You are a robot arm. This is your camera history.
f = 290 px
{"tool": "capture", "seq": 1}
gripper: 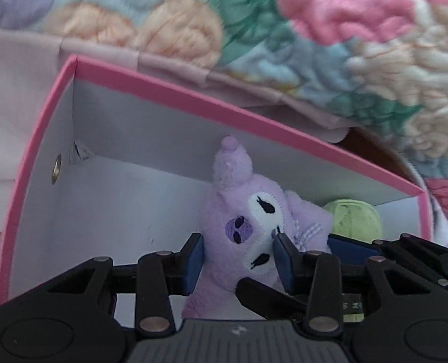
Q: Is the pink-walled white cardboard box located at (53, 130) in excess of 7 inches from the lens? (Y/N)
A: N.
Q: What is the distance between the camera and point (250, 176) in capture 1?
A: 6.2 inches.
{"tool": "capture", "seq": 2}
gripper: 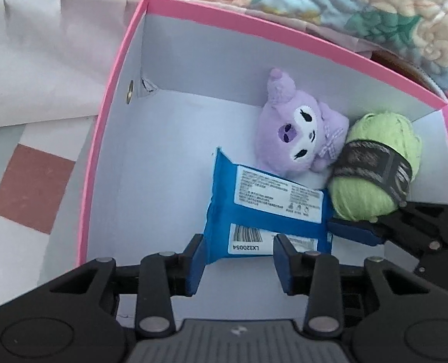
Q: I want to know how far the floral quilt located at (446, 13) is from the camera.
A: 5.1 inches.
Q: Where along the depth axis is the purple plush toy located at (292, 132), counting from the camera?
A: 9.0 inches.
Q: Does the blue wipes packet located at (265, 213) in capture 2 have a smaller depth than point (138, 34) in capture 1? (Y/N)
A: N.
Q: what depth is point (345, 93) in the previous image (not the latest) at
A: 6.4 inches.
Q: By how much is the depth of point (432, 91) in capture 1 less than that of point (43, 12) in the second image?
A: 0.9 inches.
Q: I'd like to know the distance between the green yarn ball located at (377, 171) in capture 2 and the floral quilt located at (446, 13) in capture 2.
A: 5.6 inches.
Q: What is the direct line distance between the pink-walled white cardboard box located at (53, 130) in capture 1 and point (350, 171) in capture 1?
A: 7.2 inches.
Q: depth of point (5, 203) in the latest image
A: 7.6 inches.
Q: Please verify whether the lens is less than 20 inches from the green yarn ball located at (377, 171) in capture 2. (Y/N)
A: Y.
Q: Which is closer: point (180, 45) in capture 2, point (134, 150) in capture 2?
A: Point (180, 45) in capture 2.
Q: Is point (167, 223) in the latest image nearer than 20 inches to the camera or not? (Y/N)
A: Y.
